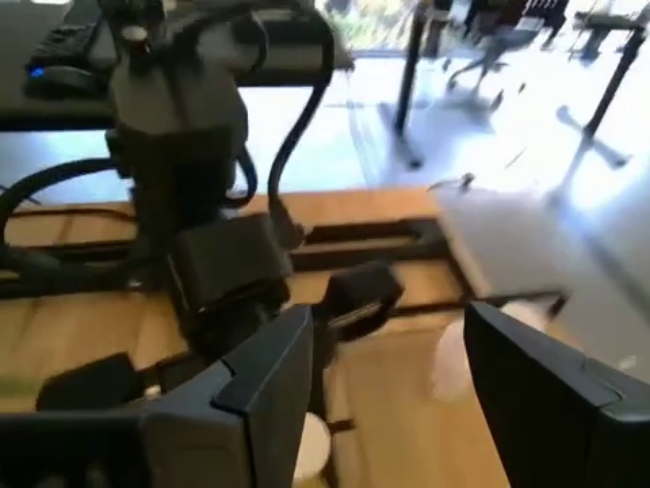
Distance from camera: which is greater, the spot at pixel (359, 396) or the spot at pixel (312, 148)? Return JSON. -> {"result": "spot at pixel (312, 148)"}
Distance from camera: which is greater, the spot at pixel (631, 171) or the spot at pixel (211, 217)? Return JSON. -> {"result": "spot at pixel (631, 171)"}
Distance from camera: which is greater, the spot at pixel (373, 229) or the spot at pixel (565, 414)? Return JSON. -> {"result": "spot at pixel (373, 229)"}
